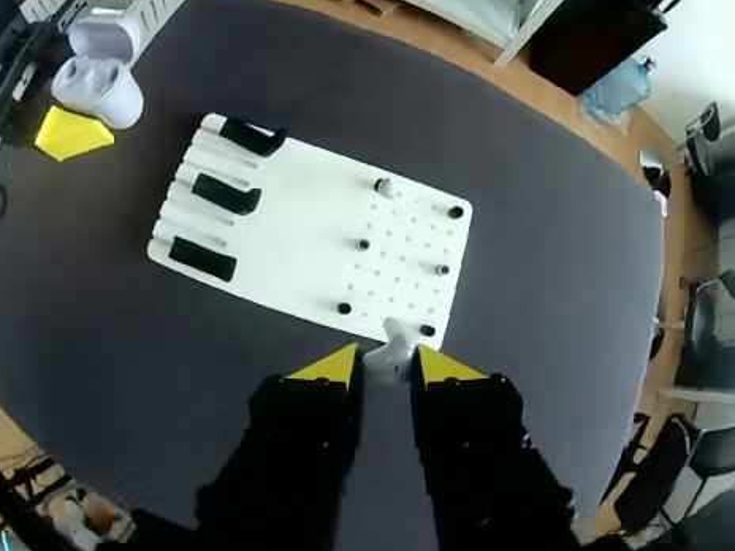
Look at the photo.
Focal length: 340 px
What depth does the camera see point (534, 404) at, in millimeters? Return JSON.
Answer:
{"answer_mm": 333}
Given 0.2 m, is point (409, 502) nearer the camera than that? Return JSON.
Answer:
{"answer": false}
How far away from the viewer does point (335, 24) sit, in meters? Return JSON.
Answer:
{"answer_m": 0.329}
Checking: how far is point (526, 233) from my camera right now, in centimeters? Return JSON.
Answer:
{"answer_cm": 34.7}
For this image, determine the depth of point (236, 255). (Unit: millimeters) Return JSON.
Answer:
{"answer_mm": 289}
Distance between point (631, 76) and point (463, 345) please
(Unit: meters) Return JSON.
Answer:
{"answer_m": 1.625}
